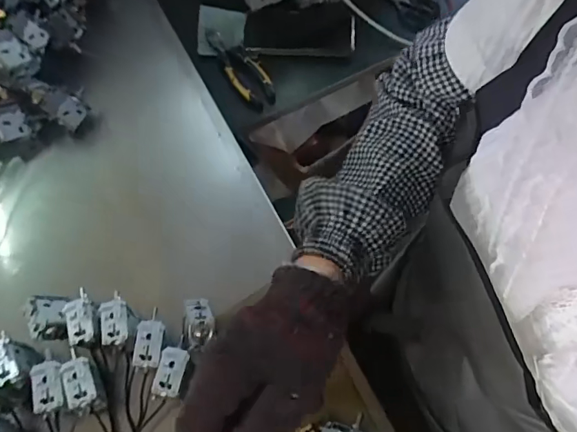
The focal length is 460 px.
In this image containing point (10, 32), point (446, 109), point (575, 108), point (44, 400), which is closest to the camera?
point (575, 108)

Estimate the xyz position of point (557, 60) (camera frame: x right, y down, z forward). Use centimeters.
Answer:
(11.9, -6.9, 20.1)

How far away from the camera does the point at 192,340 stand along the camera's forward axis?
417 millimetres

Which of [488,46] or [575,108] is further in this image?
[488,46]

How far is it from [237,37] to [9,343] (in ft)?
1.61

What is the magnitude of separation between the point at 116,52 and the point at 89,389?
44.8 cm

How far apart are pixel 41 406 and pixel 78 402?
3.0 cm

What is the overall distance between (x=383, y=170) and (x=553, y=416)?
182mm

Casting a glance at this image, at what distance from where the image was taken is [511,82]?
24.1 centimetres

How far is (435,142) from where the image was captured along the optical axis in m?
0.34

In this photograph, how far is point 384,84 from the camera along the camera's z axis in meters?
0.38

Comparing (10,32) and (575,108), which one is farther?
(10,32)

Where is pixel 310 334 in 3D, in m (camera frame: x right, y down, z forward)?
(0.013, 0.072, 0.276)

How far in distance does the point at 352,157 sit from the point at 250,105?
0.32 m

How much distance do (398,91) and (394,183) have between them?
0.260ft

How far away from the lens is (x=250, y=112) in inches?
25.35

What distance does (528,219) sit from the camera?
22.2cm

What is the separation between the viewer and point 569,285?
0.683 ft

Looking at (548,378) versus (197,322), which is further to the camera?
(197,322)

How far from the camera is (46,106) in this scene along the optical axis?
52.5 centimetres

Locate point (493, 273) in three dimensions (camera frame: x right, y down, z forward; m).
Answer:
(0.103, 0.029, 0.229)

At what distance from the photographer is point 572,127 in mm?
202

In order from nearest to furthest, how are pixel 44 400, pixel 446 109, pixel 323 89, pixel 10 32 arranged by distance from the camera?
pixel 446 109, pixel 44 400, pixel 10 32, pixel 323 89
